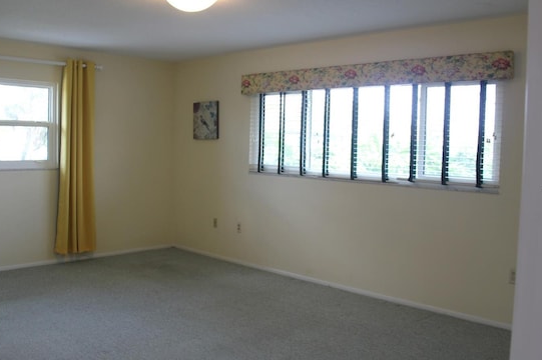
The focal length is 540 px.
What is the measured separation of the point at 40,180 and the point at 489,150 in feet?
14.2

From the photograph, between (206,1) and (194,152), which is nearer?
(206,1)

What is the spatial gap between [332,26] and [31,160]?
11.0 feet

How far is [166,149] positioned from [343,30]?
295cm

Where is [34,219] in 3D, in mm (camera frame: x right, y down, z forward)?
(-2464, 412, 5511)

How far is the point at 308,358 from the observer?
10.8 feet

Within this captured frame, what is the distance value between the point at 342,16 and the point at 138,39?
209 cm

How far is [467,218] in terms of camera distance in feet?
13.6

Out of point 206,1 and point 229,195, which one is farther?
point 229,195

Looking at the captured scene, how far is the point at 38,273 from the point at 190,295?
5.69 feet

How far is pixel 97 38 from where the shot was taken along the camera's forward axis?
508 centimetres

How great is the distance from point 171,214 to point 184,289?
2089mm

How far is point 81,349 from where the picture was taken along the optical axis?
11.0ft

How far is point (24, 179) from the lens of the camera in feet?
17.8

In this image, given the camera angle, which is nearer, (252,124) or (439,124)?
(439,124)

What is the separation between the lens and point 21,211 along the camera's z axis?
5.42 meters

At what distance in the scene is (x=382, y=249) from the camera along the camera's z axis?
465 centimetres

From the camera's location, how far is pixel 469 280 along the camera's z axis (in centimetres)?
414

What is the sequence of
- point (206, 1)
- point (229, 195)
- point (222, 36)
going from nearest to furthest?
1. point (206, 1)
2. point (222, 36)
3. point (229, 195)

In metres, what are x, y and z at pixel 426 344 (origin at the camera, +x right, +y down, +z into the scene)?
(1.04, 1.10, 3.58)

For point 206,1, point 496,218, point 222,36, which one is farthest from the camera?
point 222,36

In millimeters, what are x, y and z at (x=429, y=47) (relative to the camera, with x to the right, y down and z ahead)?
(1262, -1058, 4321)

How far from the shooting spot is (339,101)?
4976 millimetres
